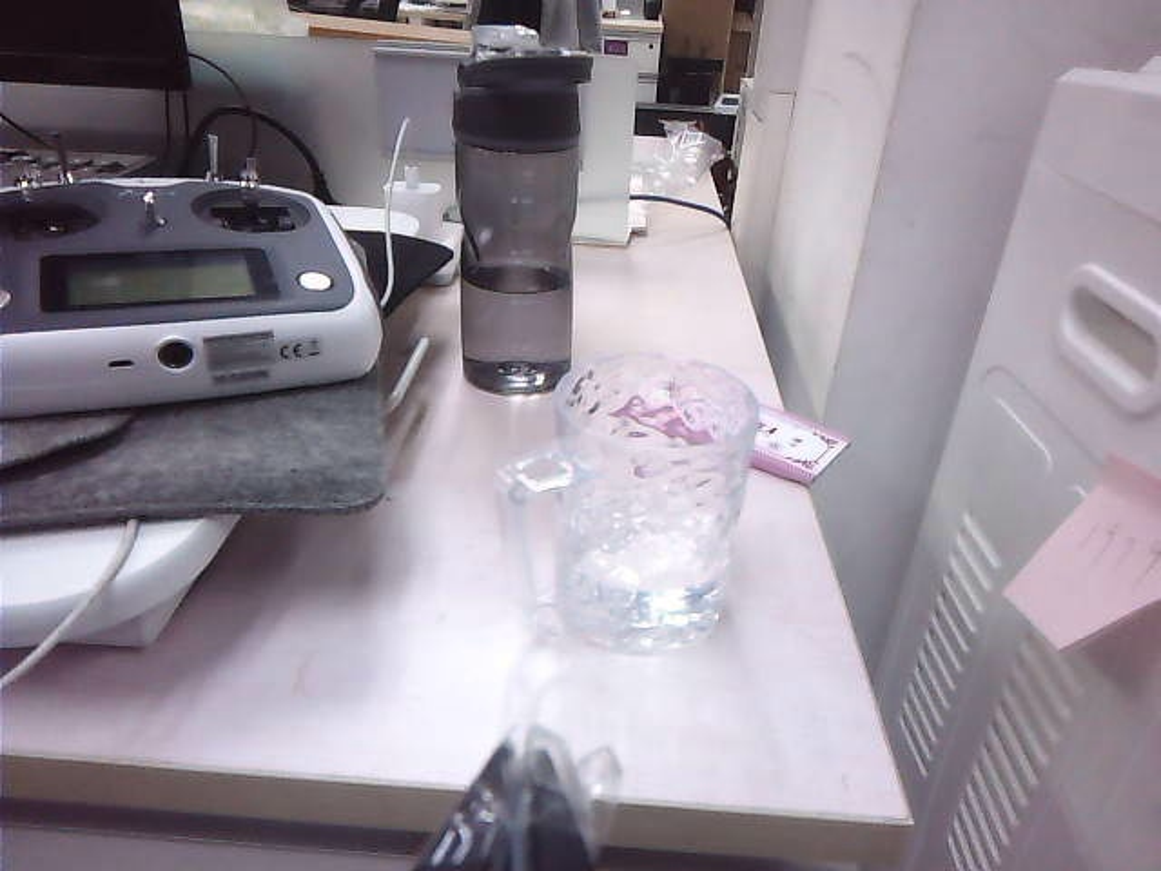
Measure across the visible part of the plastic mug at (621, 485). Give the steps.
Real span ≈ 11.7 cm
Endpoints: (591, 638), (648, 354)
Span in pixels = √((648 - 591)² + (638 - 354)²) = 290 px
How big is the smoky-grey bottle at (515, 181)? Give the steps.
Real span ≈ 19.4 cm
Endpoints: (501, 393), (525, 50)
Span in pixels = √((525 - 501)² + (393 - 50)²) = 344 px
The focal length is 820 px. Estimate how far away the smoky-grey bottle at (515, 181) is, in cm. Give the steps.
Distance from the camera = focal length · real span / span in pixels = 820 · 19.4 / 344 = 46.2 cm
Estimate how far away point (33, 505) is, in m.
0.279
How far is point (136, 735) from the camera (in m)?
0.285
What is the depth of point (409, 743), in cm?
28.7
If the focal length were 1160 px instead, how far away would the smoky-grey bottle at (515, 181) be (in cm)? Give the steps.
Distance from the camera = focal length · real span / span in pixels = 1160 · 19.4 / 344 = 65.4 cm
